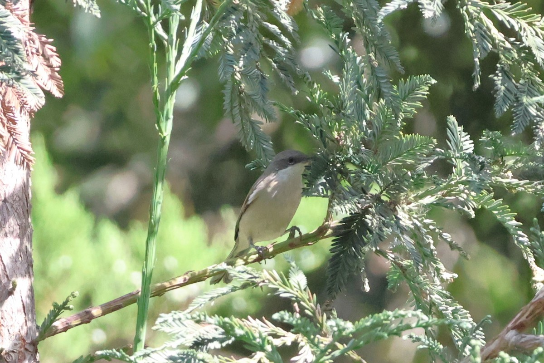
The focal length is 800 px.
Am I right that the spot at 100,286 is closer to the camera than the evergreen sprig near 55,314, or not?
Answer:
No.
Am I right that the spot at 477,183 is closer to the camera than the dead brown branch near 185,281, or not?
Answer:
Yes.
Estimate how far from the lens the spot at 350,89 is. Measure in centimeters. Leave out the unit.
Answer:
55.8
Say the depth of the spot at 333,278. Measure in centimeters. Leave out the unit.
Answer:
54.5
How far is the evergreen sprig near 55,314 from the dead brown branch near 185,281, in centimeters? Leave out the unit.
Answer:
10.0
